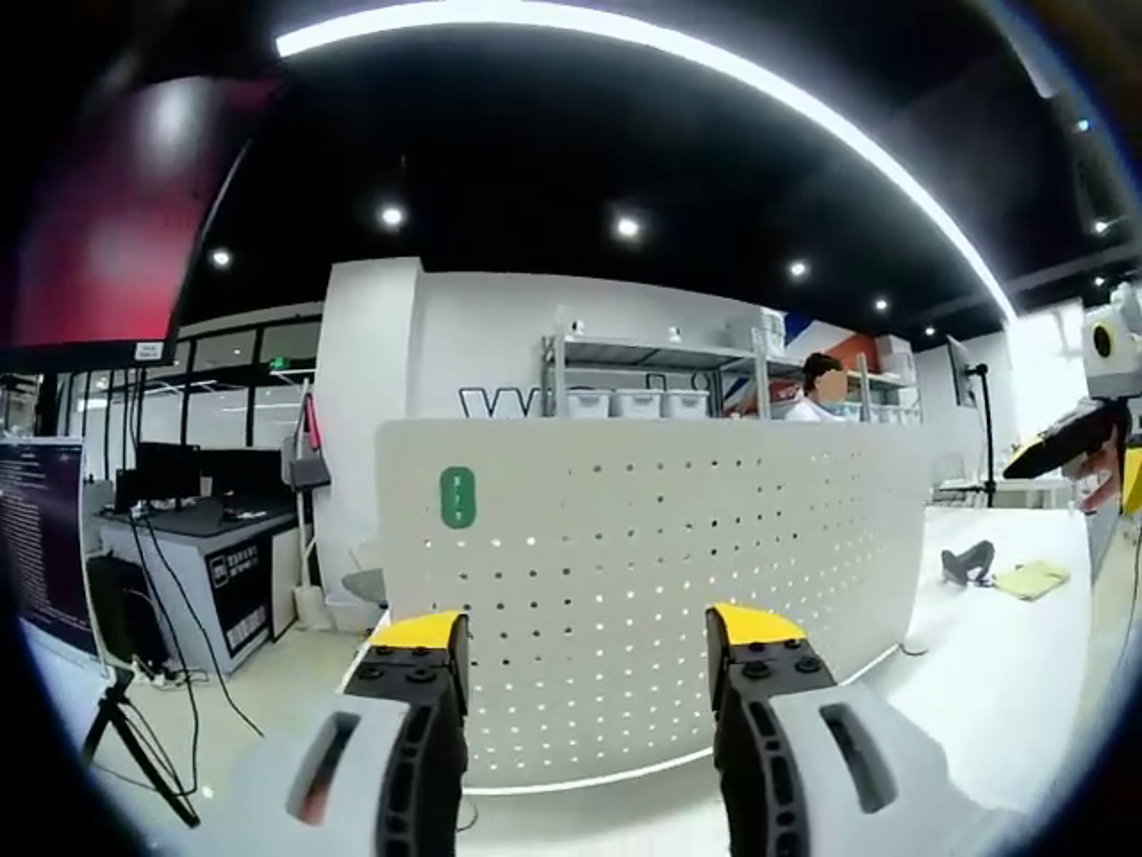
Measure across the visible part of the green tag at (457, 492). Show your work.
Actual span ≈ 4.6 cm
Opposite edges: (457, 466), (457, 529)
Span in pixels = 529 - 466 = 63 px
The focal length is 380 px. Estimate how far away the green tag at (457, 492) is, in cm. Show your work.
Distance = focal length × actual span / span in pixels = 380 × 4.6 / 63 = 27.7 cm
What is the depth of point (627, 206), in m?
2.452
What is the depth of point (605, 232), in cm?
274.7
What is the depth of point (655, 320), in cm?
304.2
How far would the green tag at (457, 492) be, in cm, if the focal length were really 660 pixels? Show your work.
Distance = focal length × actual span / span in pixels = 660 × 4.6 / 63 = 48.2 cm
